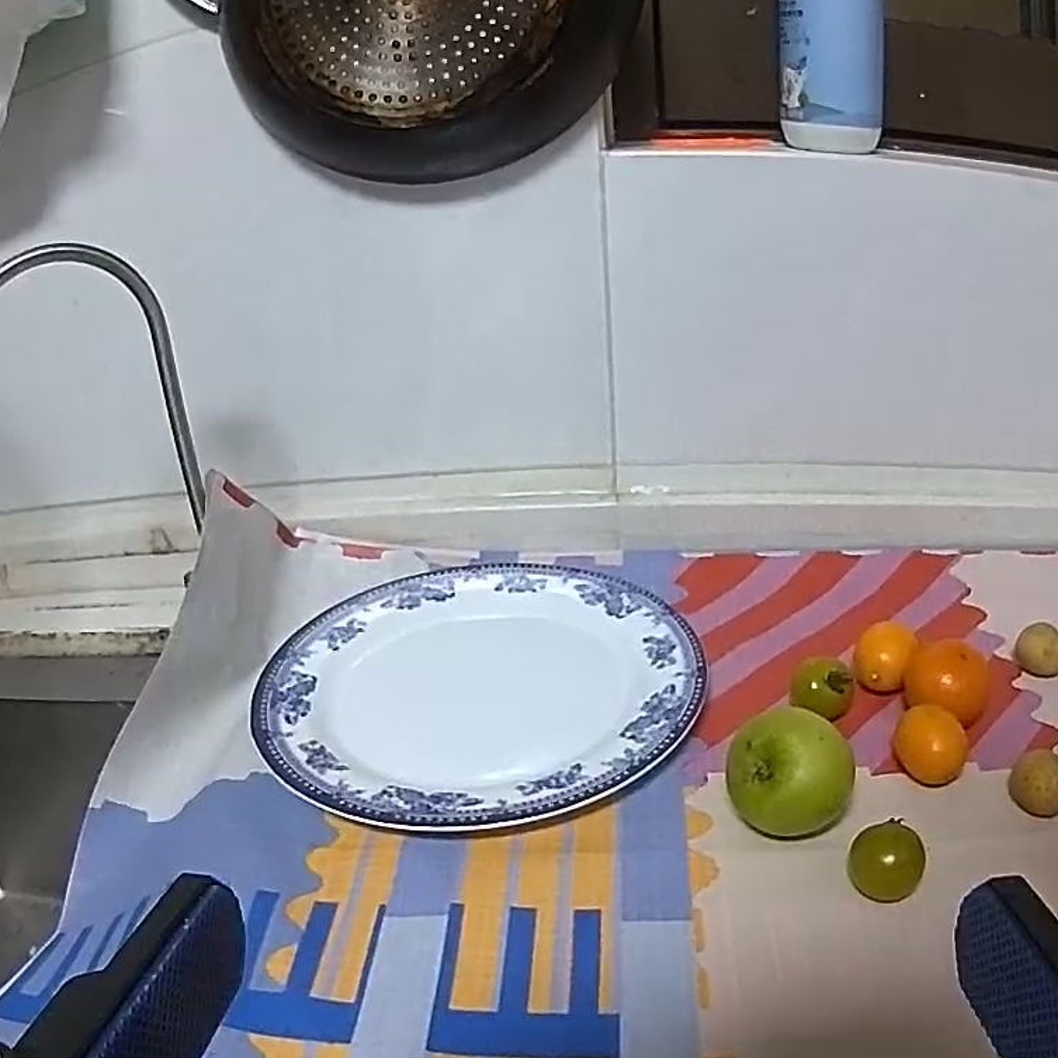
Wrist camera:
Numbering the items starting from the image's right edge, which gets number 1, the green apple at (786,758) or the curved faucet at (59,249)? the green apple
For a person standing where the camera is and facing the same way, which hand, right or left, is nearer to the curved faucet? left
